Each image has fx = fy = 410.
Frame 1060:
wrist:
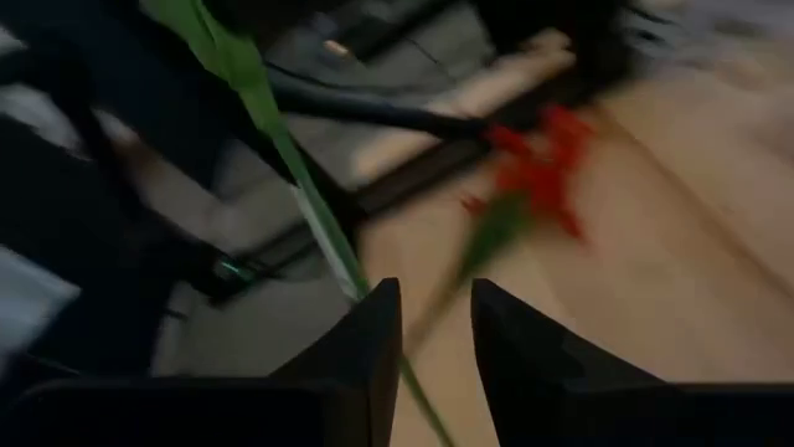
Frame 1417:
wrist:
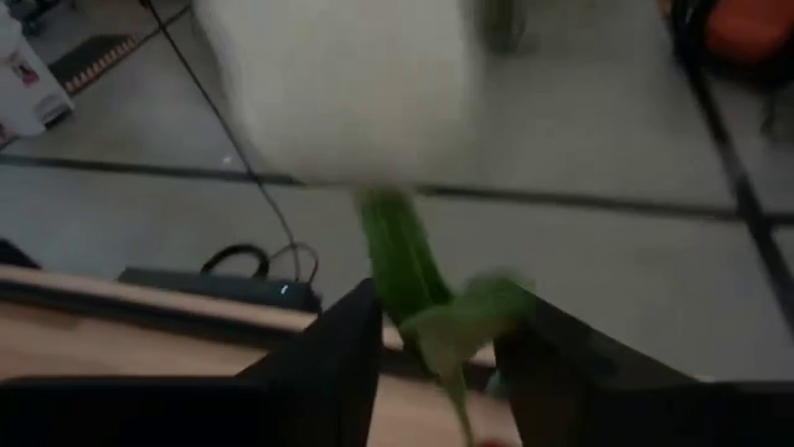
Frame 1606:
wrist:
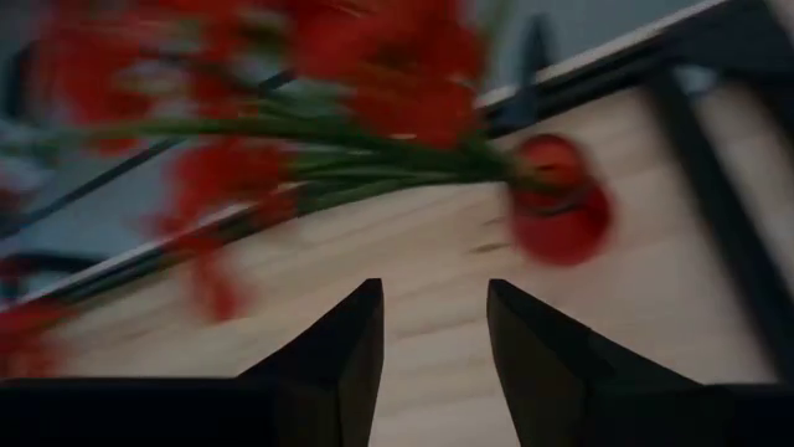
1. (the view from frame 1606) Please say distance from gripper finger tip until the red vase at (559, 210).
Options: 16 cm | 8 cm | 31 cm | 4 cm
16 cm
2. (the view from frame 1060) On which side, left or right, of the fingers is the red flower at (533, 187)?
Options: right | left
right
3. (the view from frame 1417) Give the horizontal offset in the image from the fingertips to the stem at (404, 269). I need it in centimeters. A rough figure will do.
Left 1 cm.
